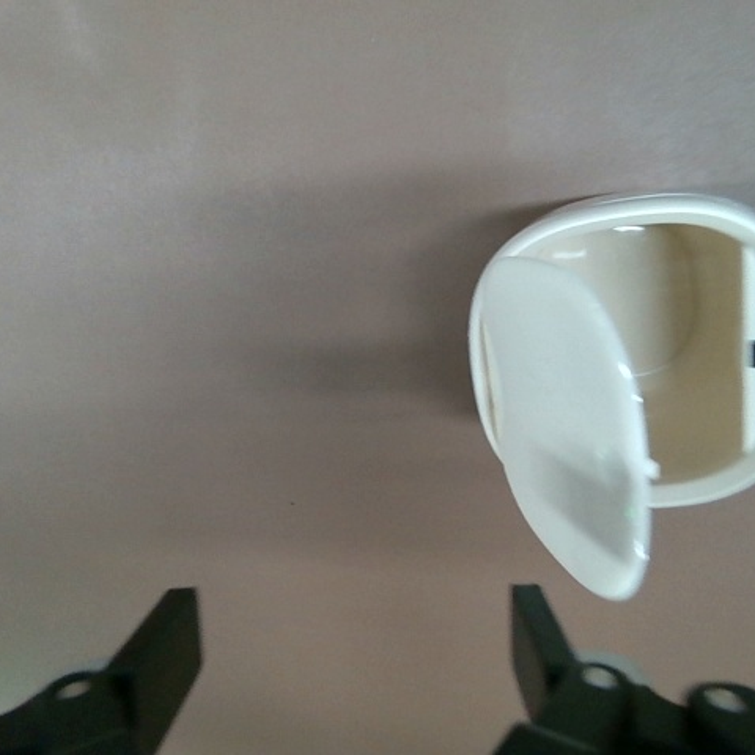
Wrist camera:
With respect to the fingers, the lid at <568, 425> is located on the right.
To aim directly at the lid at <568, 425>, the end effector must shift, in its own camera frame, up.
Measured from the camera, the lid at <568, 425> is eight inches away.
